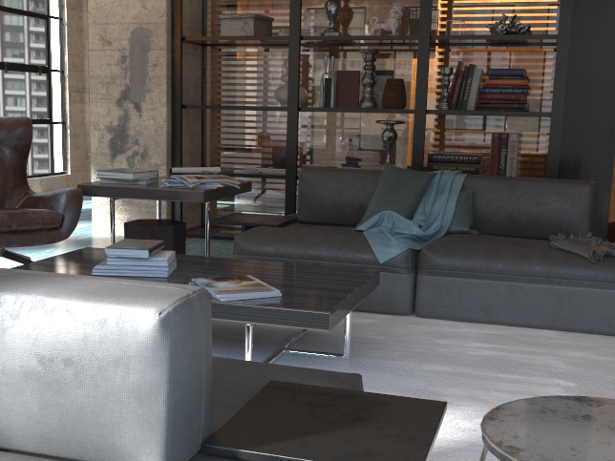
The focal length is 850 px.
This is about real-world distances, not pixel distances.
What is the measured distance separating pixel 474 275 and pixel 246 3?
3.74m

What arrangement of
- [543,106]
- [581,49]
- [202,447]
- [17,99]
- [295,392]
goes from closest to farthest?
[202,447], [295,392], [581,49], [543,106], [17,99]

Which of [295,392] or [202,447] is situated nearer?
[202,447]

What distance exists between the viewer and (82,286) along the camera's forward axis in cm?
155

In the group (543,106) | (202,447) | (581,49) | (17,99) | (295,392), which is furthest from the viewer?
(17,99)

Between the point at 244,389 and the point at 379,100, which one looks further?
the point at 379,100

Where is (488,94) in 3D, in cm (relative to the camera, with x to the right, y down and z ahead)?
(132, -98, 630)

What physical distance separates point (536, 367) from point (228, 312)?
130 cm

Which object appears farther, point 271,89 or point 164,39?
point 271,89

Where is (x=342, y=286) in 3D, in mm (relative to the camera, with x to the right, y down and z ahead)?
(141, 229, 3436)

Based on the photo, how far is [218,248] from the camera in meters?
6.27

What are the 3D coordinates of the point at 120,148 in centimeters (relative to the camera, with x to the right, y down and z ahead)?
(-148, -65, 669)

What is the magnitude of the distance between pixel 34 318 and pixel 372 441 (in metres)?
0.68

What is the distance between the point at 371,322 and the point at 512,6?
10.9 feet

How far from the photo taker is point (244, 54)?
23.1ft

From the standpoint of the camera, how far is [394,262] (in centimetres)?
428

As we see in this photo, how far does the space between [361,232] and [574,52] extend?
89.7 inches

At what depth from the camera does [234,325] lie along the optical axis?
3.98 meters

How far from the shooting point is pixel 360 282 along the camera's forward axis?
3.55 metres

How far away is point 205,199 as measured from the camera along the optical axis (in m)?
4.72

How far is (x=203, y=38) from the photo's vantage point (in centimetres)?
653

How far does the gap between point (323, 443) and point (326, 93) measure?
546cm

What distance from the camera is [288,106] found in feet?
20.9
